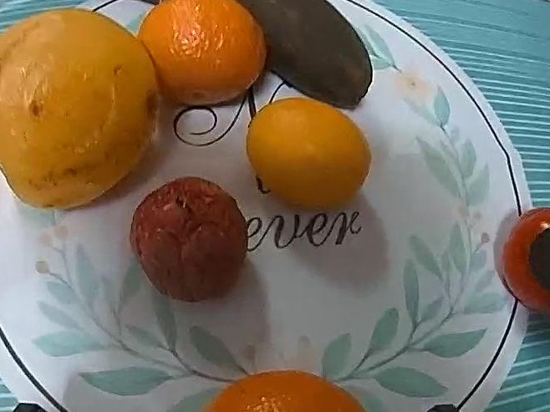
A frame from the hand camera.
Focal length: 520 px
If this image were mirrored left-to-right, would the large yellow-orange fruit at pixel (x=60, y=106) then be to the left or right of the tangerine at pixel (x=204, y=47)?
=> right
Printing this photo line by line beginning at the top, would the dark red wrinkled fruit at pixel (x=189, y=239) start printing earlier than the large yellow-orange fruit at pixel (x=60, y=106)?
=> no
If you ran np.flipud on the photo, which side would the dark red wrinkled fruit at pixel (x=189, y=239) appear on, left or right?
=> left
